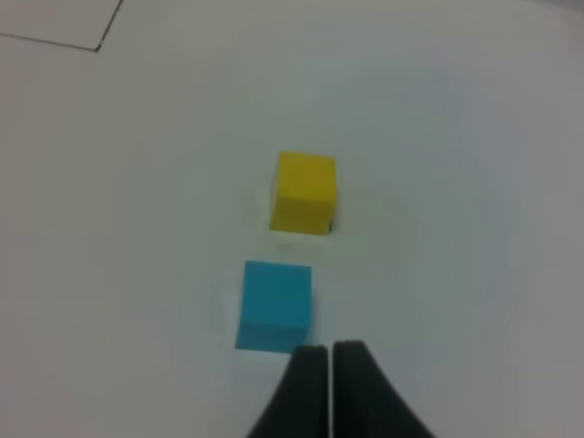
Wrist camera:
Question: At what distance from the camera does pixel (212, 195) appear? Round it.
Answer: I'd say 0.44 metres.

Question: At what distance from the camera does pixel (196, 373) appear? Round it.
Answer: I'd say 0.36 metres.

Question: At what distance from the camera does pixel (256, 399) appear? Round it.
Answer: I'd say 0.36 metres.

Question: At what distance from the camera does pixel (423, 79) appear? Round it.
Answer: I'd say 0.56 metres.

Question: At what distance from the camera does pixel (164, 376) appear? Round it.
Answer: I'd say 0.36 metres.

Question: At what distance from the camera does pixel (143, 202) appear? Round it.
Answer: I'd say 0.43 metres.

